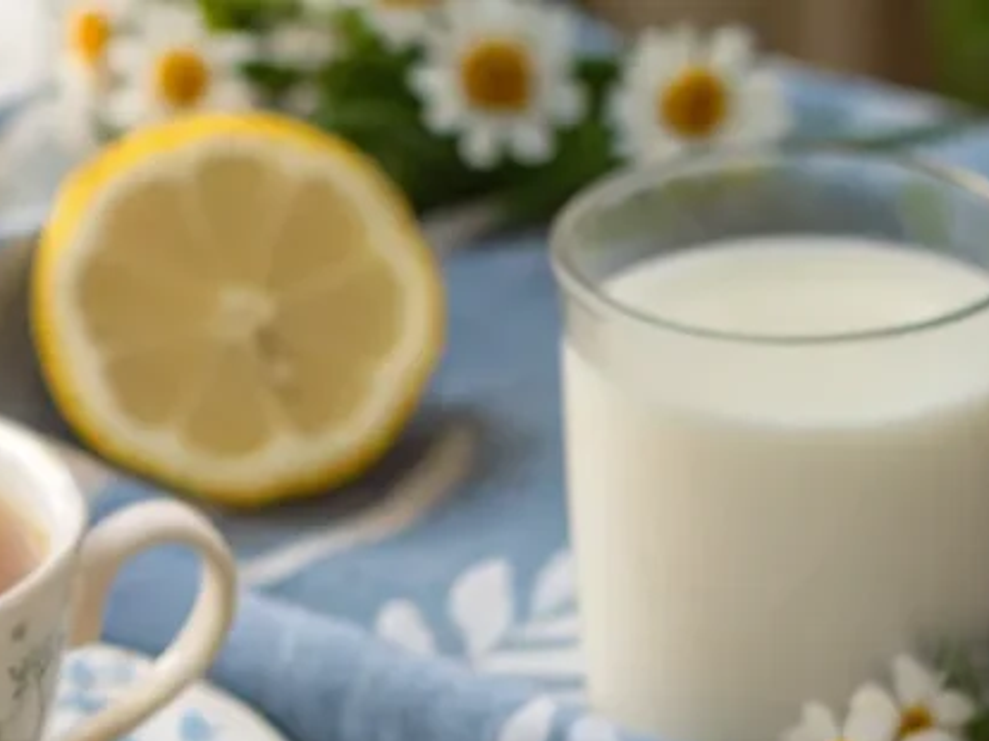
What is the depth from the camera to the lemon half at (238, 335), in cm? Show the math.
Edges: (30, 309), (446, 309)
Actual span across the line of sight: about 6.6 cm
Span in pixels = 446 - 30 = 416 px
Focal length: about 7430 px
Distance = focal length * actual span / span in pixels = 7430 * 6.6 / 416 = 117.9 cm
